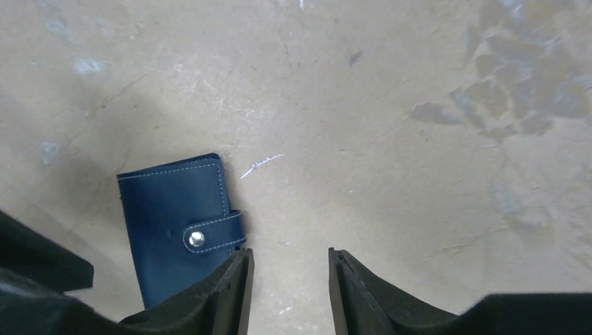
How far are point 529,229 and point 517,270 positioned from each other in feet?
0.097

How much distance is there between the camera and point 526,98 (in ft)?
0.779

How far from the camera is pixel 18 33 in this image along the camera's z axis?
10.25 inches

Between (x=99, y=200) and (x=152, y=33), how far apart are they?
128 millimetres

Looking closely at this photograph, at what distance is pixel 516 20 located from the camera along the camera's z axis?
237 mm

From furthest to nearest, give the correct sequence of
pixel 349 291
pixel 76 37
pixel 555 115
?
1. pixel 76 37
2. pixel 555 115
3. pixel 349 291

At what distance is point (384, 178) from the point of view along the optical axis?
0.245m

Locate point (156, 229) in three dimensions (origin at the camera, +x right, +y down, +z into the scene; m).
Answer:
(-0.096, 0.043, 0.240)

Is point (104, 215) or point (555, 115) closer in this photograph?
point (555, 115)

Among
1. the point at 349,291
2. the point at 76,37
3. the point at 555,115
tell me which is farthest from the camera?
the point at 76,37

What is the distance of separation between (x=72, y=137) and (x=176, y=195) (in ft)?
0.319

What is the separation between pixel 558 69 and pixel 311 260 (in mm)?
211

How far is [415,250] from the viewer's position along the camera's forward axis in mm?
245

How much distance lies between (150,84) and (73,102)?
6.1 centimetres

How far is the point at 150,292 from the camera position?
0.242m

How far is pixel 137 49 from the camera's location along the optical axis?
0.255m

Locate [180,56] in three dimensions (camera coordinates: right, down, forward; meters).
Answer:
(-0.082, -0.079, 0.252)

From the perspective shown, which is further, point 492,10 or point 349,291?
point 492,10

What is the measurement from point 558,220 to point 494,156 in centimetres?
6.2

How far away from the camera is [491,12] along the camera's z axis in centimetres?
23.7

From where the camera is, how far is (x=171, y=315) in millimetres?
72

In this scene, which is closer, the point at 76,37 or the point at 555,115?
the point at 555,115

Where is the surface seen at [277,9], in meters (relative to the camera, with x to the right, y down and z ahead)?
(-0.013, -0.110, 0.247)
